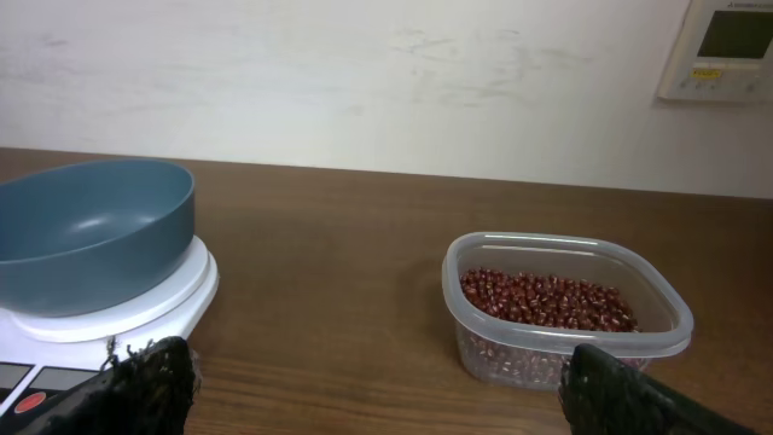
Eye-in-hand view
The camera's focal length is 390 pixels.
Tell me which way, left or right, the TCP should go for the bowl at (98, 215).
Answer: Left.
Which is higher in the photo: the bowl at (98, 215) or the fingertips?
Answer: The bowl at (98, 215).
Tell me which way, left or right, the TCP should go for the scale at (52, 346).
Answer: Left.
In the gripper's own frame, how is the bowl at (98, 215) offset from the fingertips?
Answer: Left 27.2 cm; down 8.1 cm; forward 26.3 cm.
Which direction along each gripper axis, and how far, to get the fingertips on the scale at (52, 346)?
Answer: Left 23.6 cm; down 12.7 cm; forward 14.0 cm.
